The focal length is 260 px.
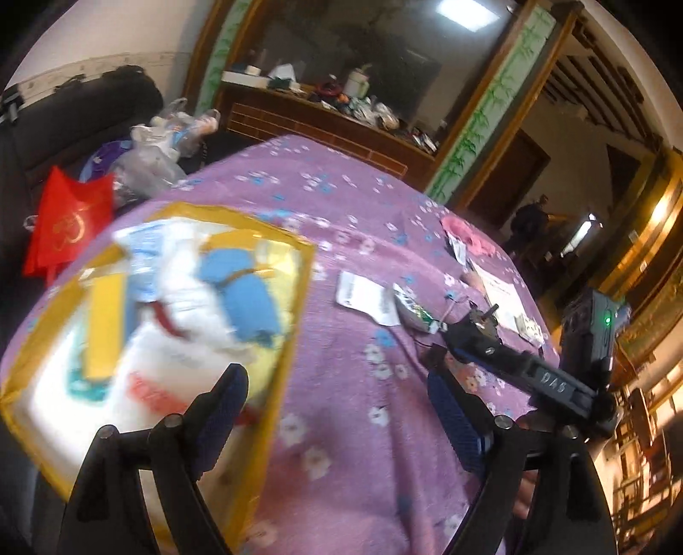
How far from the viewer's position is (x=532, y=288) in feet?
7.530

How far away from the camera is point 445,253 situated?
1.779 feet

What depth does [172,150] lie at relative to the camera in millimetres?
784

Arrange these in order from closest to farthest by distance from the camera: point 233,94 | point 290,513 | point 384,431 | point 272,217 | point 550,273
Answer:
point 290,513, point 384,431, point 272,217, point 233,94, point 550,273

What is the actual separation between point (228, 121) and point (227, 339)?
1.457 meters

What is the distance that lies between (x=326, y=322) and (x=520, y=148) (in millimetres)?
4798

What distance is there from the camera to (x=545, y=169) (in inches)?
121.36

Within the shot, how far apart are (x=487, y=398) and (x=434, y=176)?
1.242 metres

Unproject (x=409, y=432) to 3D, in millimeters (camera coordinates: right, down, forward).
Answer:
(70, 133, 223)

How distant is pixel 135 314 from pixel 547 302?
118.45 inches

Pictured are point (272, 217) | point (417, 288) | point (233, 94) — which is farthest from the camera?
point (233, 94)

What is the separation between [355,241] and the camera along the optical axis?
0.380 metres

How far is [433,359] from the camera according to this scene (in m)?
0.289

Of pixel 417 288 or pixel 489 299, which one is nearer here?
pixel 417 288

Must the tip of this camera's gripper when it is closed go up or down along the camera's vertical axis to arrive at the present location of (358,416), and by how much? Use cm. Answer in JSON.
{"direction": "down", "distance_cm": 7.5}

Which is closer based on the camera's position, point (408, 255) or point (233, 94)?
point (408, 255)

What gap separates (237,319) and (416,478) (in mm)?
206

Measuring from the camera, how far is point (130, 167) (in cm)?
61.3

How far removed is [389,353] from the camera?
0.284m

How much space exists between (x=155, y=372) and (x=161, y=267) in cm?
8.3

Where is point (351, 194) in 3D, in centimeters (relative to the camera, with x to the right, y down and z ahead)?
(3.1, -22.1, 54.7)

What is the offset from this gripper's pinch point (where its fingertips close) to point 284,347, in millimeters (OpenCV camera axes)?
(-39, 4, 56)

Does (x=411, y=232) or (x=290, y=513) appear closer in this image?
(x=290, y=513)

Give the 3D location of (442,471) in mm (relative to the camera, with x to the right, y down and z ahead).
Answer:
(103, 174, 200)

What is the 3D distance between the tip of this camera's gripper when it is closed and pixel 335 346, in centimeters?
13.2

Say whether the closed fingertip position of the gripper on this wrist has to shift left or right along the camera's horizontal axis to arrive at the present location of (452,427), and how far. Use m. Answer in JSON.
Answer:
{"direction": "right", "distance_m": 0.044}

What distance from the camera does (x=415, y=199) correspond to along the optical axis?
0.703m
